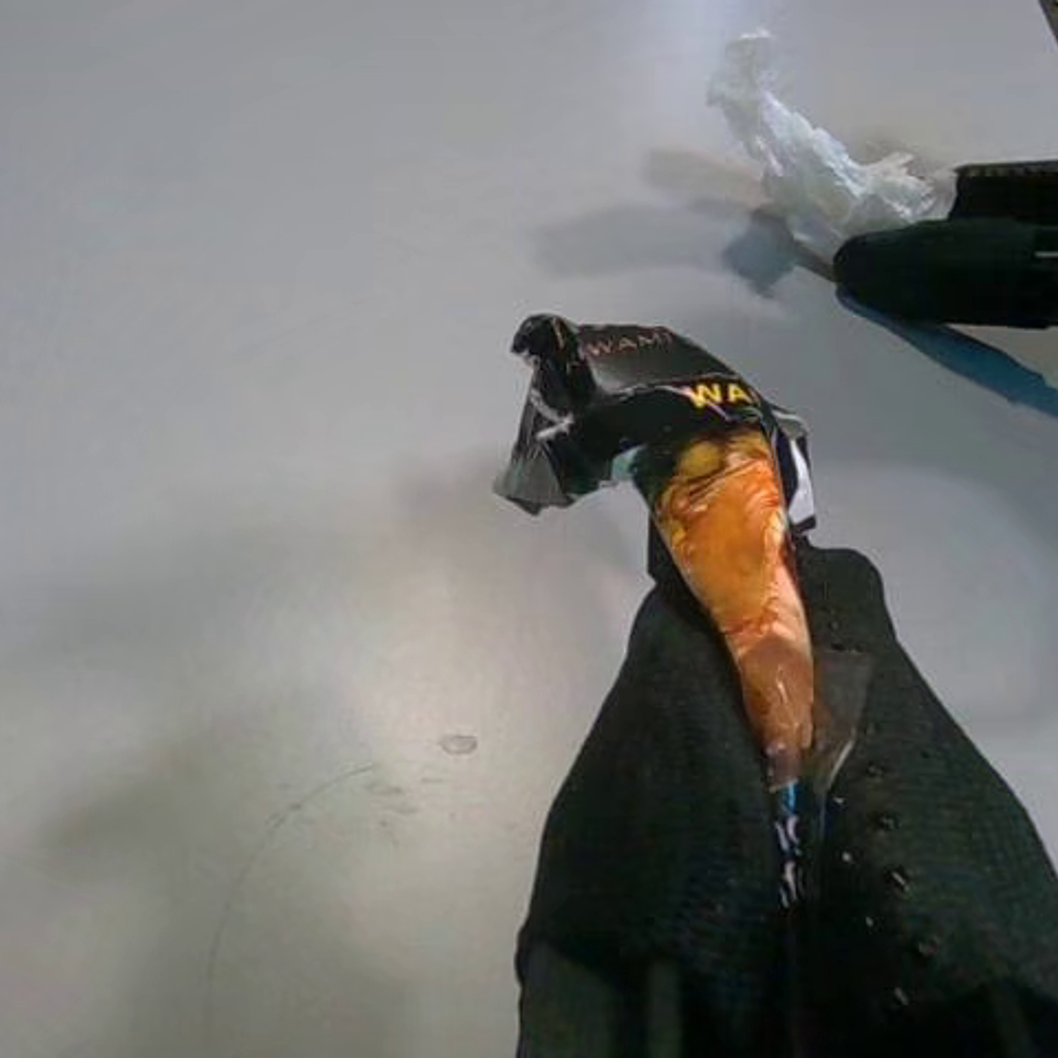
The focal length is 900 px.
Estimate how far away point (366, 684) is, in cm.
16.8
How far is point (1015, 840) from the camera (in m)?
0.063
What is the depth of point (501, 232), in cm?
25.7
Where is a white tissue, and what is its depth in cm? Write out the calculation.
Position in the image: (827, 197)
Edges: (711, 81), (899, 226)
Span in pixels = √((899 - 711)² + (226 - 81)²) = 237 px
Physical span ≈ 6.7 cm
Depth = focal length · physical span / span in pixels = 900 · 6.7 / 237 = 25.4 cm
